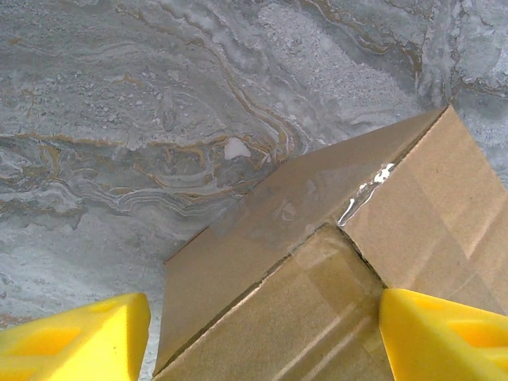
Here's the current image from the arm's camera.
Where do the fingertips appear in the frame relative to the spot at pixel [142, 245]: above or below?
Below
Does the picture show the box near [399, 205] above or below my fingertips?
Above
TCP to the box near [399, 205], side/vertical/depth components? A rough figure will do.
Right 43 millimetres, up 25 millimetres and forward 19 millimetres
